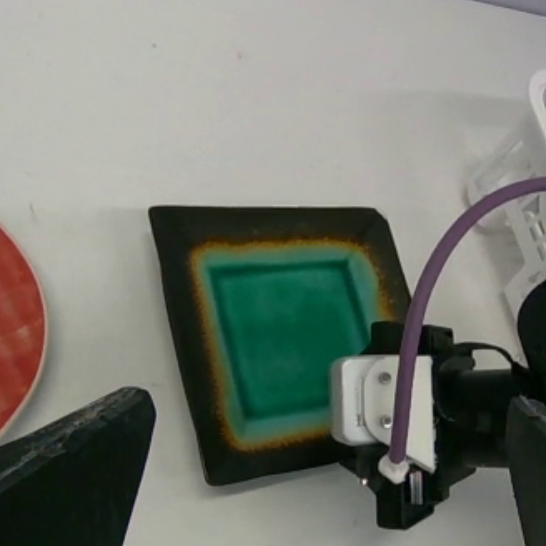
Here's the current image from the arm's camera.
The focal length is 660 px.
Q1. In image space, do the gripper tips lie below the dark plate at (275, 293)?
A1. yes

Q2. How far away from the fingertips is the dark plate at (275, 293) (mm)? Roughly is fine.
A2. 363

